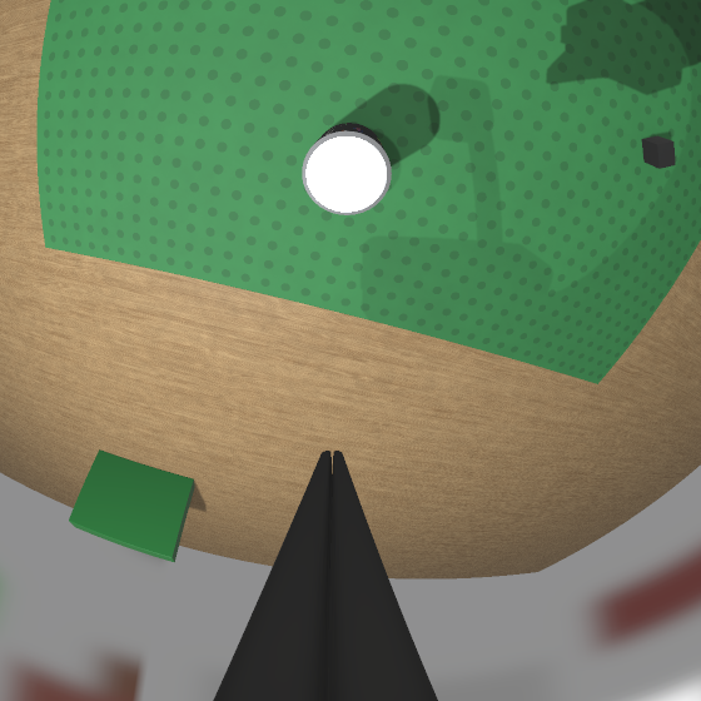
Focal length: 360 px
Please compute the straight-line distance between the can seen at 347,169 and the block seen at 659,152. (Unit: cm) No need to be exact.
39 centimetres
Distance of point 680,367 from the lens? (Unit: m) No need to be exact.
1.55 metres
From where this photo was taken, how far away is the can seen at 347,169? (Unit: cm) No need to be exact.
26 centimetres
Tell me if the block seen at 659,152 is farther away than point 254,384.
no
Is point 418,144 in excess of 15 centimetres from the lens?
yes
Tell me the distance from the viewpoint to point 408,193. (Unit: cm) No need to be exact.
38 centimetres
